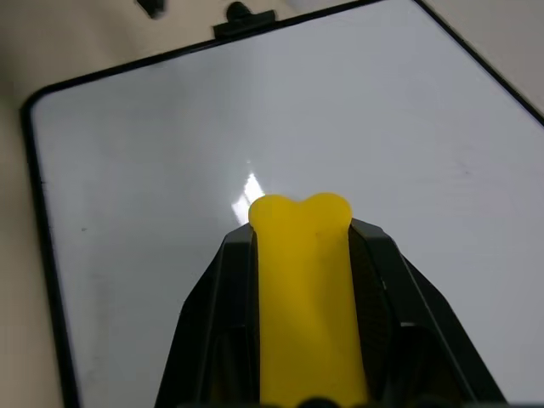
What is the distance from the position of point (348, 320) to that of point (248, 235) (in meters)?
0.03

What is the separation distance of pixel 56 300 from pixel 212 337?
68 millimetres

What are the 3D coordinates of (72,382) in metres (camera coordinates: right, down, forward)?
(-0.054, 0.049, 0.091)

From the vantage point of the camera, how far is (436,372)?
59mm

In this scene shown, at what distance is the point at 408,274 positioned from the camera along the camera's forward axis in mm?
69

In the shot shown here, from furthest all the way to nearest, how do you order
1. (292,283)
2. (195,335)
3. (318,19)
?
(318,19) → (292,283) → (195,335)

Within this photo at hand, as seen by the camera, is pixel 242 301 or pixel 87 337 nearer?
pixel 242 301

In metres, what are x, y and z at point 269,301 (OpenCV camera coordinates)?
(0.000, 0.025, 0.085)

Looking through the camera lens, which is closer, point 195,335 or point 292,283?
point 195,335

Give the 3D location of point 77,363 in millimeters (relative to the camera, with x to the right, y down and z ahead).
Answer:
(-54, 45, 94)

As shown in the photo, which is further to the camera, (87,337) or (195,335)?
(87,337)

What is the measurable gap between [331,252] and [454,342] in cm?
3.8

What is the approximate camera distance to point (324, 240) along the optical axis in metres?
0.09

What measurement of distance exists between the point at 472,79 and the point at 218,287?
0.14 meters

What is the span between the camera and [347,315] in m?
0.08

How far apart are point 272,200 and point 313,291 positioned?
31 mm

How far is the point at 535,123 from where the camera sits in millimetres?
136

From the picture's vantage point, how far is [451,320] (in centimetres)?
6.3

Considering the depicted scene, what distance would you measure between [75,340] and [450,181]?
13.6 centimetres

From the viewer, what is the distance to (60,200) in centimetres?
11.6

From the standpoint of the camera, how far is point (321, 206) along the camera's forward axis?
99 mm

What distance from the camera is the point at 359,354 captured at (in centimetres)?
7.6

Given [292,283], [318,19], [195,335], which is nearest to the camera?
[195,335]
